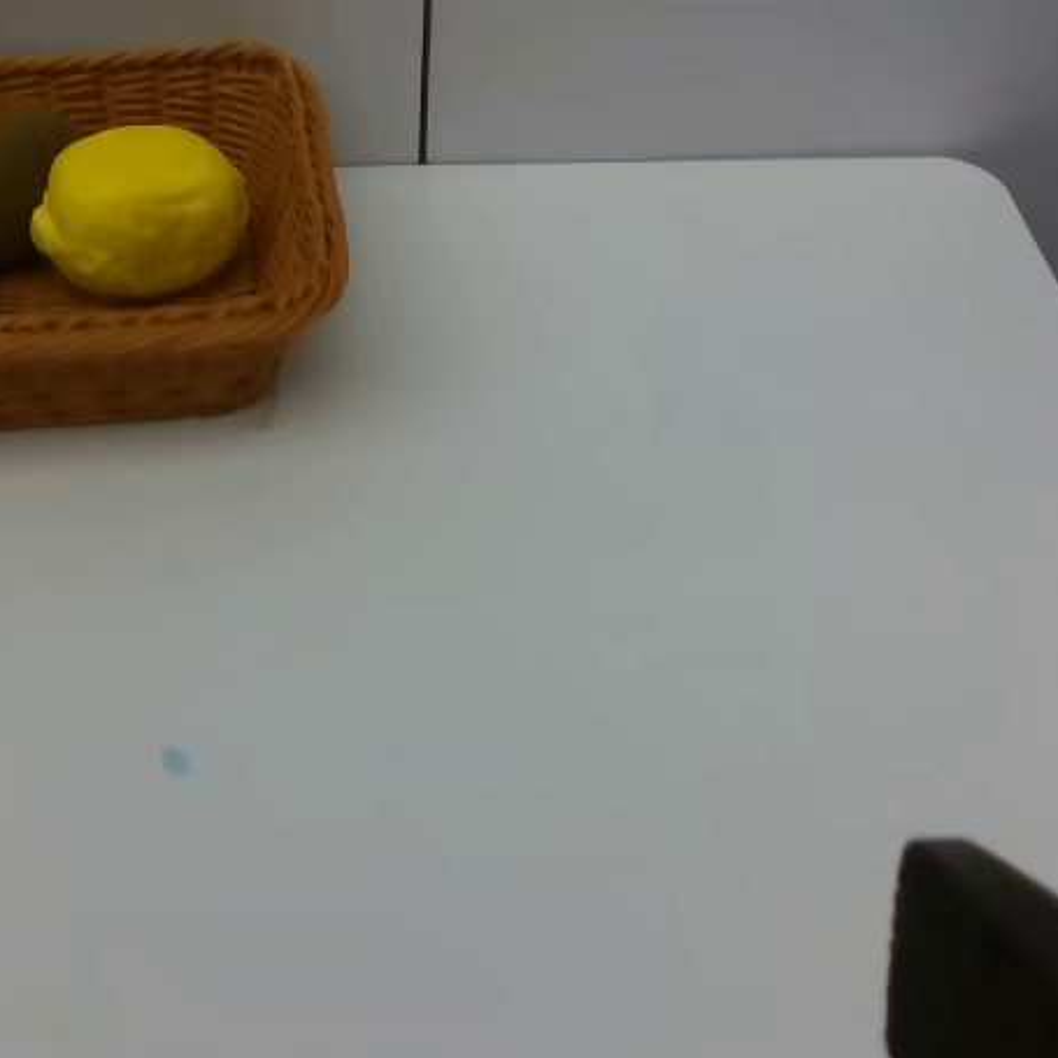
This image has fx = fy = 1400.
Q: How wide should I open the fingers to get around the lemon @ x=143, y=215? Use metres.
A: About 0.083 m across.
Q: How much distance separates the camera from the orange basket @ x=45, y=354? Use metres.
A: It's about 0.482 m away.
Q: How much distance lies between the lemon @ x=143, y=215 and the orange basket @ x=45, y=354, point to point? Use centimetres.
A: It's about 8.9 cm.
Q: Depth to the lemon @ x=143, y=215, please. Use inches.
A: About 21.3 in from the camera.
